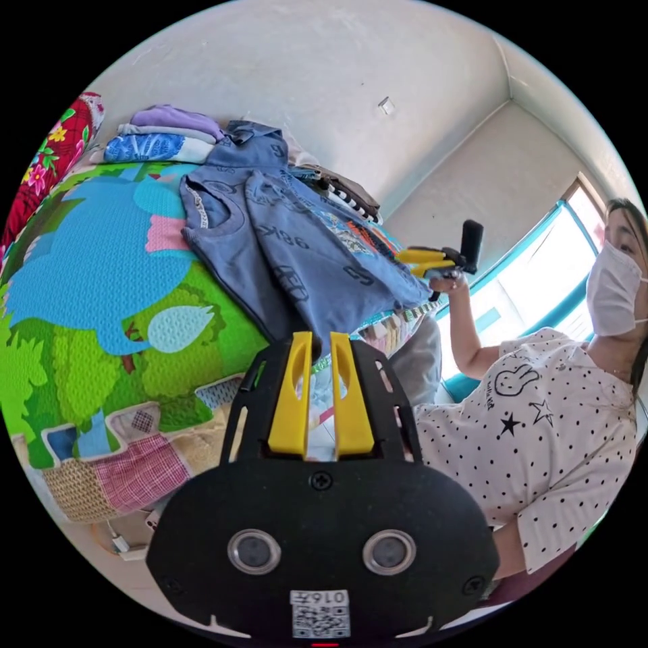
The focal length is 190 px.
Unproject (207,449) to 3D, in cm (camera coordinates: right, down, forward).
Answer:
(-10.2, 10.3, 12.6)

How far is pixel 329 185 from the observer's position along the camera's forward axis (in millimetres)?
733

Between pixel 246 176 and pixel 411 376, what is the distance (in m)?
0.839

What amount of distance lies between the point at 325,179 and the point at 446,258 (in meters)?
0.733

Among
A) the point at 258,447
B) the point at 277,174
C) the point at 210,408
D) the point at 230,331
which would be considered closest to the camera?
the point at 258,447

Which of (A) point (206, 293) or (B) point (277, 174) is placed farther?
(B) point (277, 174)

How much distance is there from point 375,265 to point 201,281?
0.480 meters

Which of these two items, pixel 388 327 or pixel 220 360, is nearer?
pixel 220 360

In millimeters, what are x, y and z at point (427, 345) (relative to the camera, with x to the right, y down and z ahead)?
(373, 57, 644)

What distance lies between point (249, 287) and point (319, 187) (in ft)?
2.632

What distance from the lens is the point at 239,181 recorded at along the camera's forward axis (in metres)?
0.405

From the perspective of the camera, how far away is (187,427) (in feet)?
0.390

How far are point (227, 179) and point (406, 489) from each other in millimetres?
646

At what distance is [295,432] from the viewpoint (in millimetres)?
65

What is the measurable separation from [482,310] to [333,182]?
2.026m

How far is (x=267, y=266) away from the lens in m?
0.267

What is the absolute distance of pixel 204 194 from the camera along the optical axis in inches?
11.34

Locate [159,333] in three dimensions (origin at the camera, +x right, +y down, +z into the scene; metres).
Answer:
(-0.154, 0.003, 0.137)

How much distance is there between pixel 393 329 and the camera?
407 mm

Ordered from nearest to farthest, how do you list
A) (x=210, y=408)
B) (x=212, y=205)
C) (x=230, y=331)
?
(x=210, y=408) → (x=230, y=331) → (x=212, y=205)

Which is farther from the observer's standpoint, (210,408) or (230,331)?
(230,331)

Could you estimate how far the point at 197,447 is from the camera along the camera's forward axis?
122 millimetres

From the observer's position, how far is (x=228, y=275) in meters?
0.212
